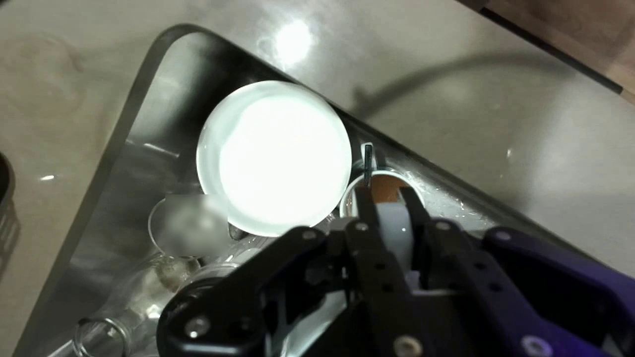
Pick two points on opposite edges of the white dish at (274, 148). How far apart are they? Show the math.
Physical span ≈ 15.9 cm
Edges: (225, 98), (324, 217)
Apparent span = sqrt((324 - 225)^2 + (217 - 98)^2) = 155 px
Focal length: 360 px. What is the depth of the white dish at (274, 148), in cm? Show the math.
Distance from the camera = focal length * physical span / apparent span = 360 * 15.9 / 155 = 36.9 cm
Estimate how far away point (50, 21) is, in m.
0.27
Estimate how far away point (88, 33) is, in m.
0.27
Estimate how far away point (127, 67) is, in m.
0.27
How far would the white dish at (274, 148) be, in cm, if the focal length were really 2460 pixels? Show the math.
Distance from the camera = focal length * physical span / apparent span = 2460 * 15.9 / 155 = 252.3 cm
